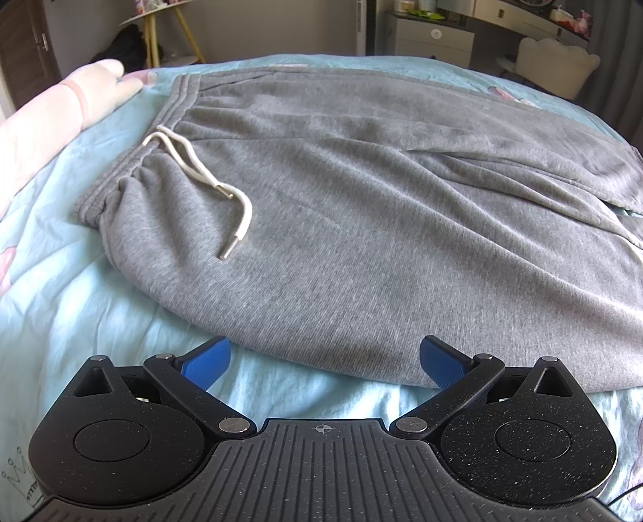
Input: Figure out whether the spot at (102, 186) or the spot at (444, 415) is nearer the camera.
Output: the spot at (444, 415)
Input: How long would a straight line from the spot at (303, 215) to the spot at (102, 186) be?
Output: 227 mm
Input: The spot at (109, 169) and the spot at (89, 247): which is further from the camera?
Output: the spot at (109, 169)
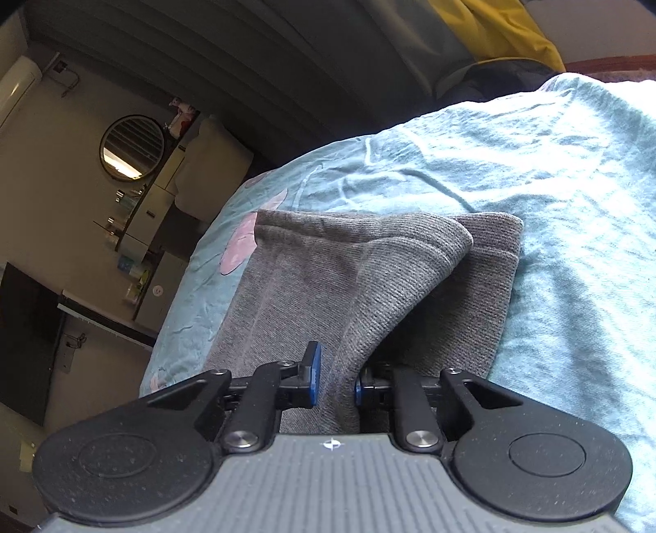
Input: Figure out whether the spot at (585, 246) or the spot at (533, 122) is nearer the camera.
Output: the spot at (585, 246)
Input: How long would a straight line from the spot at (555, 386) to the spot at (316, 78) be?
Output: 1156 mm
Input: The spot at (567, 324) and the spot at (294, 149): which is further from the camera?
Output: the spot at (294, 149)
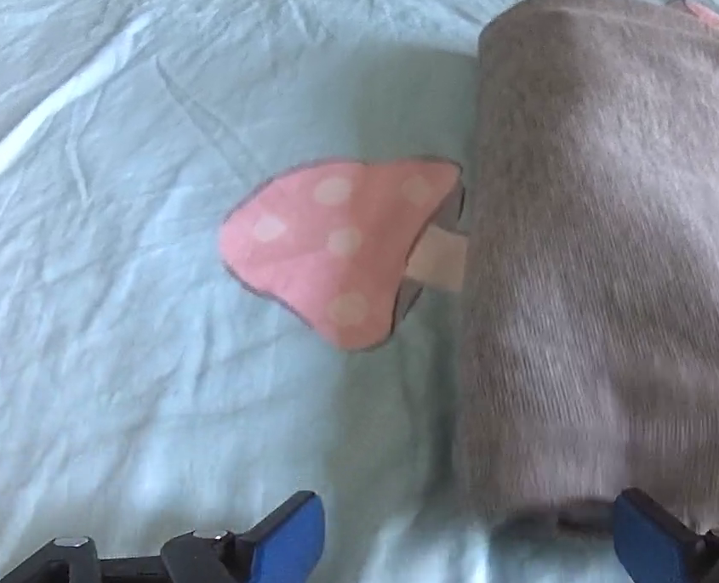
Input: Figure out whether the spot at (342, 100) or the spot at (221, 220) is nearer the camera.
Output: the spot at (221, 220)
Input: How long would a straight line from the spot at (221, 220) to the spot at (703, 127) be?
Output: 197 mm
Input: The spot at (582, 127) and the spot at (379, 558): which is further from the camera?
Output: the spot at (582, 127)
